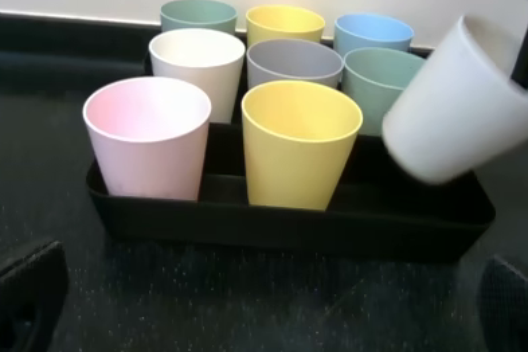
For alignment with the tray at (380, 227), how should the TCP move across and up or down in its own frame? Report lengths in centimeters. 7.2cm right, 9.7cm down.
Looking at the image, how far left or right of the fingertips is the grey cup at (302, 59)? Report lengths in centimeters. 2.6cm right.
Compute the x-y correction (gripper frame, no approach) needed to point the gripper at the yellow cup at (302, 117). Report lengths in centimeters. 2.4cm right, 5.2cm down.
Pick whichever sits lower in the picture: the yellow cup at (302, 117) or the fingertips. The fingertips.
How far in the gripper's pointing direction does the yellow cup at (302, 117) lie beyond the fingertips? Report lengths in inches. Around 8.7in.
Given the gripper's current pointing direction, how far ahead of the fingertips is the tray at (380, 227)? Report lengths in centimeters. Around 15.4cm.
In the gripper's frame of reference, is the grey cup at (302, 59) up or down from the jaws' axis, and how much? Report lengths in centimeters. 3.3cm down.
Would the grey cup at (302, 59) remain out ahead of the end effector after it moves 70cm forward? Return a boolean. False
